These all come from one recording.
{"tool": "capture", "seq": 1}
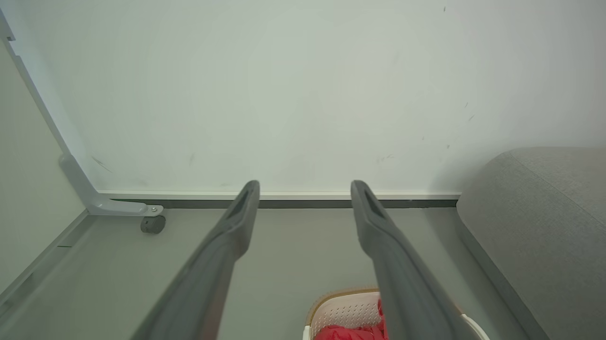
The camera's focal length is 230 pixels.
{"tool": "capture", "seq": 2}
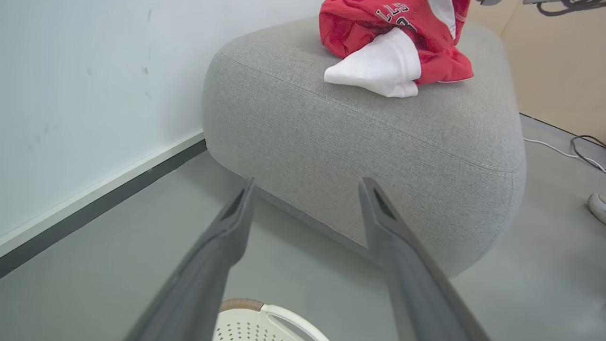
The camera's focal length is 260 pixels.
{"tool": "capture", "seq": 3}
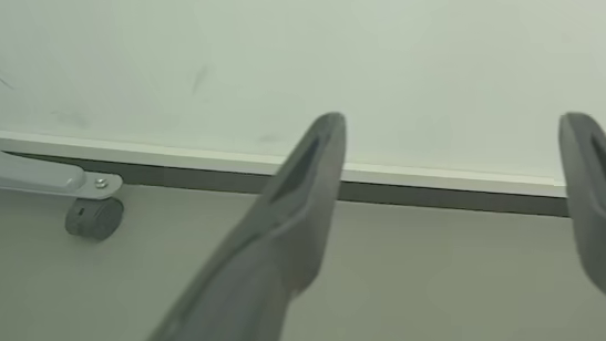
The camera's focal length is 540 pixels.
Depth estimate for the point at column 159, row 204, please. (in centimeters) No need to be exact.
87 cm

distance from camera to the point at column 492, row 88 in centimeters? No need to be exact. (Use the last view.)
67 cm

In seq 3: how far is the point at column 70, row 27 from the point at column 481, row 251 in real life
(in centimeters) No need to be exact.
62 cm

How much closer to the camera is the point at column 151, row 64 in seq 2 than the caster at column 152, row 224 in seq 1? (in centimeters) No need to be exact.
16 cm

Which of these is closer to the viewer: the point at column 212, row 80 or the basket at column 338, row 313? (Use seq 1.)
the basket at column 338, row 313

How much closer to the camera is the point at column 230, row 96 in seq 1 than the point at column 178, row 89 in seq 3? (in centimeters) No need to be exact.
21 cm

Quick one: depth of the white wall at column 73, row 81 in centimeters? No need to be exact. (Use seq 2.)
39 cm

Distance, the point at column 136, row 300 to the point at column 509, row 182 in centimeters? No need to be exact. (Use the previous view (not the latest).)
61 cm

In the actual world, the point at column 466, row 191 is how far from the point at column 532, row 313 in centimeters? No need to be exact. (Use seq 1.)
32 cm

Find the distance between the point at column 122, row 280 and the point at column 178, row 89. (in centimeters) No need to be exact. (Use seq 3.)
25 cm

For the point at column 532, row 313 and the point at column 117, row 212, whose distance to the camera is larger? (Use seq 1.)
the point at column 117, row 212

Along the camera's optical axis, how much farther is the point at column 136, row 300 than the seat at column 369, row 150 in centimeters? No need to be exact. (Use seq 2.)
6 cm

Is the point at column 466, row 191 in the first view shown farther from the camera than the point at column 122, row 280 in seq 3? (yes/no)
no

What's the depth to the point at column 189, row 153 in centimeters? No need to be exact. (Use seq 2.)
67 cm

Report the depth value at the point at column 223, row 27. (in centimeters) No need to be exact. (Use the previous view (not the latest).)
60 cm

